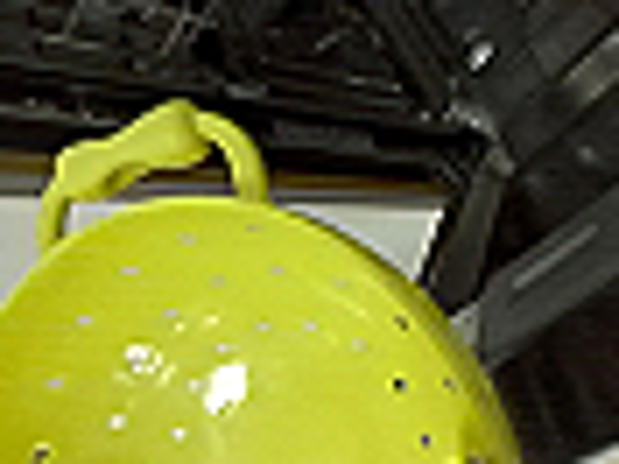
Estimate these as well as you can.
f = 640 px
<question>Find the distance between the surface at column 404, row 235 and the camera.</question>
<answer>The camera is 606 millimetres from the surface at column 404, row 235.</answer>
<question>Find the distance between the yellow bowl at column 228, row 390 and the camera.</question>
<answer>The camera is 184 millimetres from the yellow bowl at column 228, row 390.</answer>
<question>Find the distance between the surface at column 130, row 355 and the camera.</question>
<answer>The camera is 183 millimetres from the surface at column 130, row 355.</answer>
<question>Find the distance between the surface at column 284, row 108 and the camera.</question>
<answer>The camera is 495 millimetres from the surface at column 284, row 108.</answer>
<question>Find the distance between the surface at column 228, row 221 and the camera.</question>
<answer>The camera is 157 millimetres from the surface at column 228, row 221.</answer>
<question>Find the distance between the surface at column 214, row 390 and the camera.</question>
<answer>The camera is 185 millimetres from the surface at column 214, row 390.</answer>
